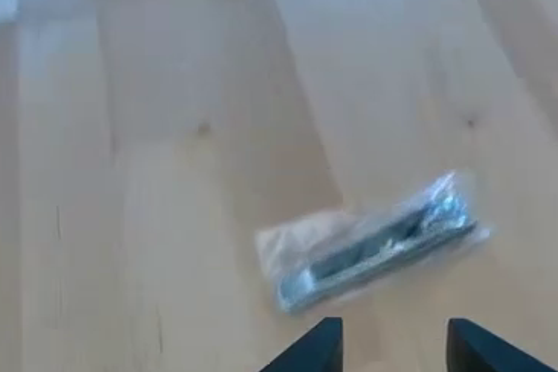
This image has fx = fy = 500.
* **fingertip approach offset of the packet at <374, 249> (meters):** 0.08
